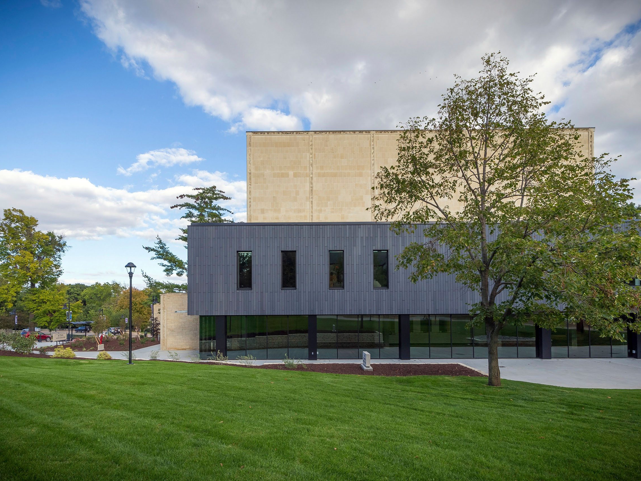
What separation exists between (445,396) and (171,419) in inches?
318

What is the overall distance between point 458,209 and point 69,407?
84.0ft

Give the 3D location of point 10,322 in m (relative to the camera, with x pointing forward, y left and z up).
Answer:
(34.24, 32.06, -8.44)

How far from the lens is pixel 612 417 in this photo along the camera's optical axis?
887 centimetres

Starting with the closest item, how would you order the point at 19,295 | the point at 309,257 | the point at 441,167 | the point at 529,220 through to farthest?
the point at 529,220 → the point at 441,167 → the point at 309,257 → the point at 19,295

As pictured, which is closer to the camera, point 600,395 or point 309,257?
point 600,395

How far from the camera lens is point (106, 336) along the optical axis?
3217 cm

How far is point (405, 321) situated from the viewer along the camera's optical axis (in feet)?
66.3

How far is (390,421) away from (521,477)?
9.59ft

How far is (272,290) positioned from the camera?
19556 millimetres

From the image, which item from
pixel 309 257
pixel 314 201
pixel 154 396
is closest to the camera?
pixel 154 396

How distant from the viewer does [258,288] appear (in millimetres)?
19510

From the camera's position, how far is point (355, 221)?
71.1 feet

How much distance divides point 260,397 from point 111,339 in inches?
1060

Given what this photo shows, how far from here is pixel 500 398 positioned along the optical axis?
1087 centimetres

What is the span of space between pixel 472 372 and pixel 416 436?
10.7 metres

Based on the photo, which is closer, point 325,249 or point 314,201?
point 325,249

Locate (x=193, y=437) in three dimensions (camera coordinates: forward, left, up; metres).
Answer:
(6.29, 2.38, -3.67)

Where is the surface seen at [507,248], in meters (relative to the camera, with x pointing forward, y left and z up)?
(10.63, -5.69, -0.23)

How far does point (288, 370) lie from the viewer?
15763 mm

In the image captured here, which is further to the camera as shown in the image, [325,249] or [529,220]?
[325,249]

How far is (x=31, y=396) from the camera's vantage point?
8321 millimetres

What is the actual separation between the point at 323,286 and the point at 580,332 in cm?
1602
